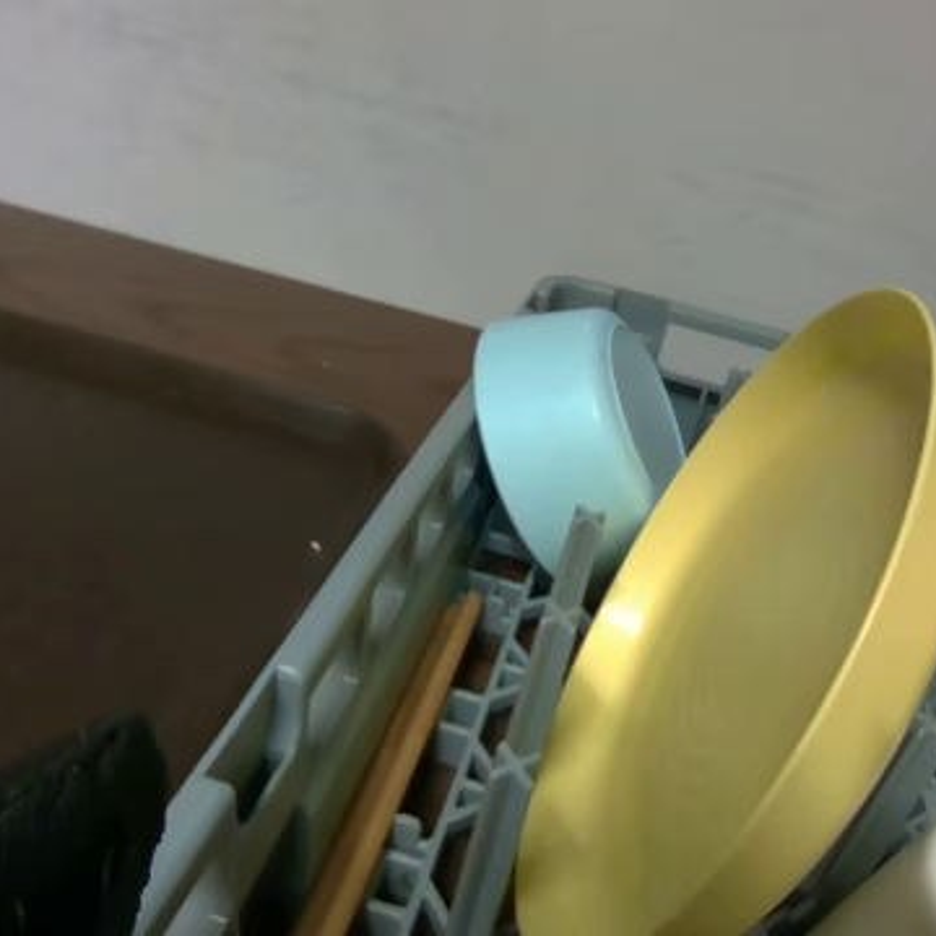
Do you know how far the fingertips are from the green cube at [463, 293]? not in the image
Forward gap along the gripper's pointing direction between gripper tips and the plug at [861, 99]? not in frame
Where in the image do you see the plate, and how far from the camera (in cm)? [783, 648], 23.9 cm
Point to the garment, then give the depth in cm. garment not found
